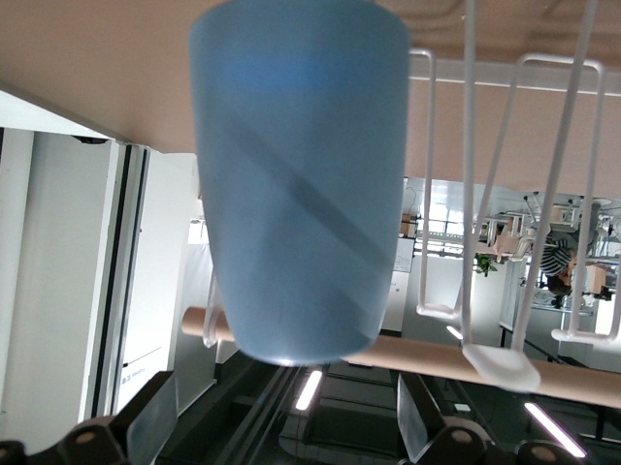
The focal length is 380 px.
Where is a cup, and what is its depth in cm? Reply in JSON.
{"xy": [296, 184], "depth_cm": 10.2}
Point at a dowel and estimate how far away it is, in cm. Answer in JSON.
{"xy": [572, 384], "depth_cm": 15.7}
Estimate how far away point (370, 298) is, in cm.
11.6
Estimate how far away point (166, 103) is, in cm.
39.2
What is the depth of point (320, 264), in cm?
10.8
